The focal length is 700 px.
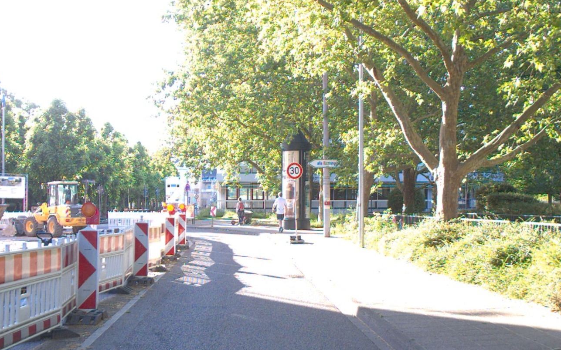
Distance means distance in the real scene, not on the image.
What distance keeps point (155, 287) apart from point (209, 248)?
439 inches

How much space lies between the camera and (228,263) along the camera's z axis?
18972 millimetres

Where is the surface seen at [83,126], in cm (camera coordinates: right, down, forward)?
(-1766, -420, 6228)

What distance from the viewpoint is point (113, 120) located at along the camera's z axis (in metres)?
76.1

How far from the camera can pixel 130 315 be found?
972 centimetres

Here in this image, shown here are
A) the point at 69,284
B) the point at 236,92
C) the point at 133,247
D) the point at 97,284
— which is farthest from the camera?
the point at 236,92

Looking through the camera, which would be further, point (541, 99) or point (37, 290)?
point (541, 99)

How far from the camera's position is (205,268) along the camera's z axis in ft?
57.9

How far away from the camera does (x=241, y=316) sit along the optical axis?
9.96 meters

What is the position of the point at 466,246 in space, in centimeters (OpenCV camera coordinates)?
(378, 140, 1456)

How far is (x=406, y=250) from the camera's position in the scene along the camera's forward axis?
17932 millimetres

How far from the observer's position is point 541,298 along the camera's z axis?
32.9 ft

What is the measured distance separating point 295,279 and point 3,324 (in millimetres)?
9547

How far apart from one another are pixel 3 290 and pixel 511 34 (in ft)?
45.2

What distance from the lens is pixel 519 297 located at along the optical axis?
34.8ft

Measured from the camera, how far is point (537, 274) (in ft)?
35.2

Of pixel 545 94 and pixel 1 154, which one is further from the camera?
pixel 1 154

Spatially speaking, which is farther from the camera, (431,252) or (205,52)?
(205,52)

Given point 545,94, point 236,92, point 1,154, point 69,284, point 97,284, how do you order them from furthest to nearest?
point 1,154, point 236,92, point 545,94, point 97,284, point 69,284

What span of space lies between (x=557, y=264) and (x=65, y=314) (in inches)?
268

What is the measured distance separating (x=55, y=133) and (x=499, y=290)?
1855 inches

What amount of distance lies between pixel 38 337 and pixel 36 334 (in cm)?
17

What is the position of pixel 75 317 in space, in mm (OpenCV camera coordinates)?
(-2675, 1769, 8978)
